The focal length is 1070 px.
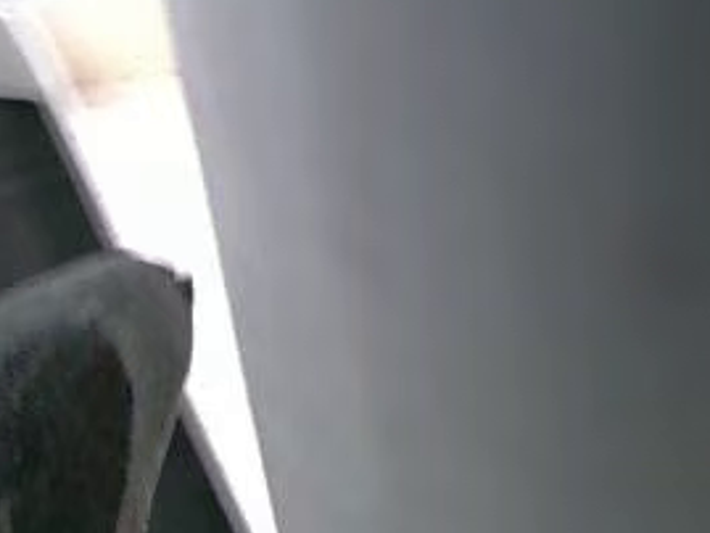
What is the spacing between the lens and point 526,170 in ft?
0.155

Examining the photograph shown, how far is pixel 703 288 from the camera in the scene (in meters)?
0.048

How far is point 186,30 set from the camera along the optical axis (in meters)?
0.059

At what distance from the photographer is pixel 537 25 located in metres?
0.043

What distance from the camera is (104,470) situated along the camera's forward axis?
0.083 metres

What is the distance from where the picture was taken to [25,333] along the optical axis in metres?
0.078

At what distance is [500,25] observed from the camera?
44 millimetres
